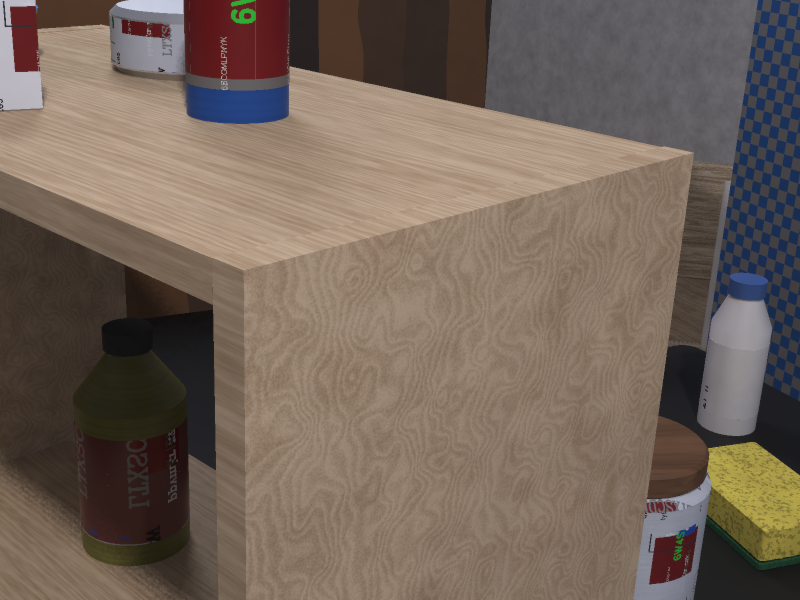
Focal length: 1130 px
nearer of the sponge located at (755, 504) and point (130, 279) = sponge located at (755, 504)
point (213, 476) depth estimate (millimeters) = 811
the bottle located at (132, 451) camera depth (millimeters) = 676
point (213, 476)–the sponge located at (755, 504) distance (millimeters) = 379
point (652, 183) depth estimate (millimeters) = 471
true distance point (130, 279) to the bottle located at (132, 451) (millimeters) = 544
point (83, 353) z distance from camera (millimeters) = 841
